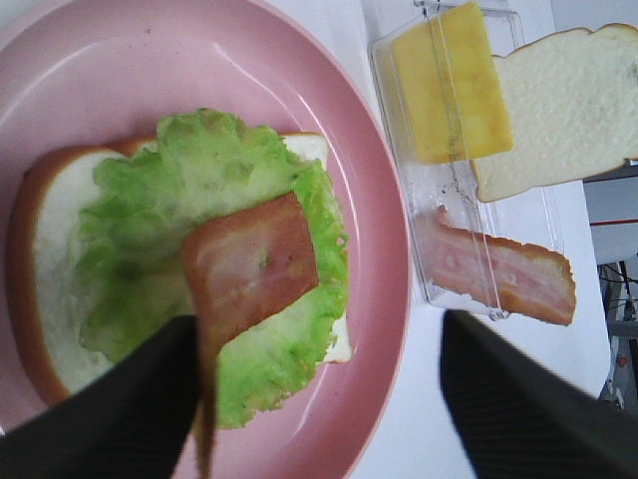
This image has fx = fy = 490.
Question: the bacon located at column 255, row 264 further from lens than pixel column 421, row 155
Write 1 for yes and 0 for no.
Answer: 0

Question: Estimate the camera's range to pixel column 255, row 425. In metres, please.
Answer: Around 0.210 m

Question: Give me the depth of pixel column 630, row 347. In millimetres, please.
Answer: Around 3426 mm

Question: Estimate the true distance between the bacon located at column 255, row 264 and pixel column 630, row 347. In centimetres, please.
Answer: Around 401.2 cm

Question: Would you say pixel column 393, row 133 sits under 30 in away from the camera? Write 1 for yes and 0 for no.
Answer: 1

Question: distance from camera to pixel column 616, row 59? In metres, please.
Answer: Around 0.331 m

